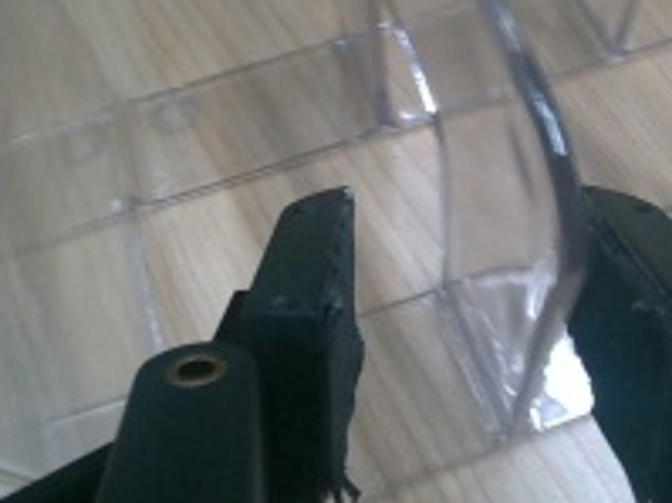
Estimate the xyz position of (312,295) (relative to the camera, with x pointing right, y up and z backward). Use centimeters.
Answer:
(-0.2, -0.5, -7.9)

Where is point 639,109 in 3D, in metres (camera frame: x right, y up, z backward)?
(0.096, 0.045, -0.222)

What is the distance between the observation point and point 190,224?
0.23 meters

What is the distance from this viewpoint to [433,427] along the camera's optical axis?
190 millimetres

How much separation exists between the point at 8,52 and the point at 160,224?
9.6 centimetres

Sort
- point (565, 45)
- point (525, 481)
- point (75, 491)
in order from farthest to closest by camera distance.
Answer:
1. point (565, 45)
2. point (525, 481)
3. point (75, 491)

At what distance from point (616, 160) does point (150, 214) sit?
0.14 meters

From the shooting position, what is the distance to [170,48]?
0.839 feet

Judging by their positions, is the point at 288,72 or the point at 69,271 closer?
the point at 69,271

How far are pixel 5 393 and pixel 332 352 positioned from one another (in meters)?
0.16

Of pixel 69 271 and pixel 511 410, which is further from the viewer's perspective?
pixel 69 271

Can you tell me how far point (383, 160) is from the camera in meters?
0.23

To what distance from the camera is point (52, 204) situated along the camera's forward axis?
23.4 centimetres

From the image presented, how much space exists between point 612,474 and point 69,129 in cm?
19.4

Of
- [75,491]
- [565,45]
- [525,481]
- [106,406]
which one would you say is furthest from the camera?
[565,45]

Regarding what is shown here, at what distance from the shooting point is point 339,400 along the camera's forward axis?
8.2 centimetres

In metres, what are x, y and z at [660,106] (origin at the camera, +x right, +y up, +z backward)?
(0.103, 0.046, -0.222)

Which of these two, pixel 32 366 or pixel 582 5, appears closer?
pixel 32 366

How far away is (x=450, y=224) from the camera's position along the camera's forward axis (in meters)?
0.21

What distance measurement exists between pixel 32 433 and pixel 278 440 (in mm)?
150

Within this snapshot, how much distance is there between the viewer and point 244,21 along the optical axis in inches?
10.13

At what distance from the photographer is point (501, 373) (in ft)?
0.63
